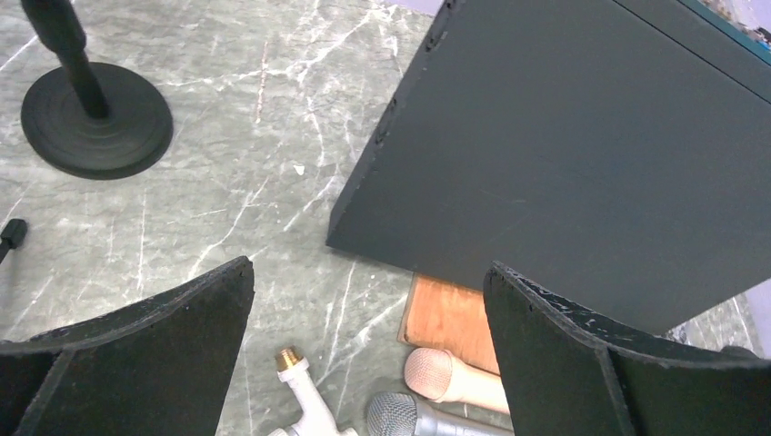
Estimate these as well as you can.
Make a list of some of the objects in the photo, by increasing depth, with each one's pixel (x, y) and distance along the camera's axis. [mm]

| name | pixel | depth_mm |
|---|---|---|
| black stick | [55, 23] | 235 |
| black round stand | [85, 119] | 330 |
| beige microphone | [436, 375] | 359 |
| brown wooden board | [438, 314] | 415 |

